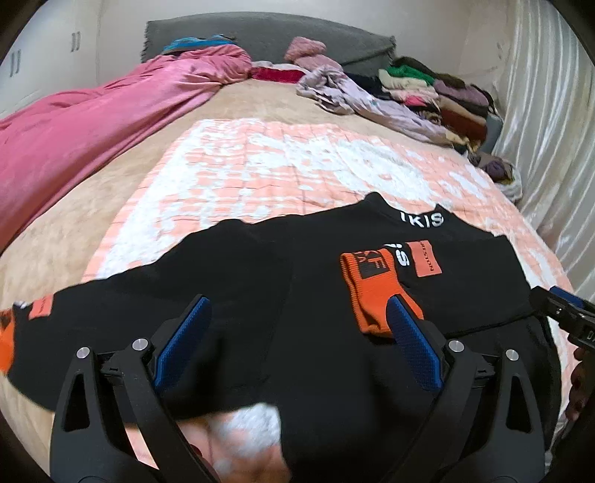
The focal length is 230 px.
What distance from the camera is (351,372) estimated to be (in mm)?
131

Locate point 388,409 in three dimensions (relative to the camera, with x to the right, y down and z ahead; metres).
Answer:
(0.063, 0.121, 0.117)

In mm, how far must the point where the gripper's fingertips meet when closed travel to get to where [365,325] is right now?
74

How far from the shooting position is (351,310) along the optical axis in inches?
6.82

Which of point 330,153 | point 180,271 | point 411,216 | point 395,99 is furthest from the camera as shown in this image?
point 395,99

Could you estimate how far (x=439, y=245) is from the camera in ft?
0.818

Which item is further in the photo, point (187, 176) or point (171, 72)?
point (171, 72)

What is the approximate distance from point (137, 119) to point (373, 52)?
6.342 feet

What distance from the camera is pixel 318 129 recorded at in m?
0.517

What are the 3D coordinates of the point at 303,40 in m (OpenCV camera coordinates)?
(0.046, -1.397, 1.185)

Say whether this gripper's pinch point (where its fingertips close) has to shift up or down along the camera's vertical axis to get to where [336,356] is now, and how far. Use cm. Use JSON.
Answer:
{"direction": "down", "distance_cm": 4.6}

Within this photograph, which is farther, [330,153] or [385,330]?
[330,153]

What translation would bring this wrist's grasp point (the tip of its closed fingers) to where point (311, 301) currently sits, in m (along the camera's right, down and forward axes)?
(0.011, 0.015, 0.039)

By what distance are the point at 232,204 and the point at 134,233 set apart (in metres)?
0.121

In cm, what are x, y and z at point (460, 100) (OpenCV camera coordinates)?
(127.7, -106.9, 121.1)

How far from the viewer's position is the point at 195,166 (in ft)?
1.066

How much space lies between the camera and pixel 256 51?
4.390ft

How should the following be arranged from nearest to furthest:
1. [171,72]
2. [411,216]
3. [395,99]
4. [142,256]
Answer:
[142,256] → [411,216] → [171,72] → [395,99]

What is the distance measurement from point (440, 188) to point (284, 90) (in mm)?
921

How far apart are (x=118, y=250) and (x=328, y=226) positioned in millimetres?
226

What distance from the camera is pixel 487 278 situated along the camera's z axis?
8.69 inches

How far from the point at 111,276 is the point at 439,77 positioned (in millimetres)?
2147

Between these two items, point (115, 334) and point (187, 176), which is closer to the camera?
point (115, 334)

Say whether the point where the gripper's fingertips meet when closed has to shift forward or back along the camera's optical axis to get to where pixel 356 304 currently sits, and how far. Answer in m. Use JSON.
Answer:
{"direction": "forward", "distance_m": 0.050}

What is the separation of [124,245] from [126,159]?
0.272 m

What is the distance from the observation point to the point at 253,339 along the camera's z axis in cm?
13.7

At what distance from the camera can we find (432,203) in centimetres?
34.9
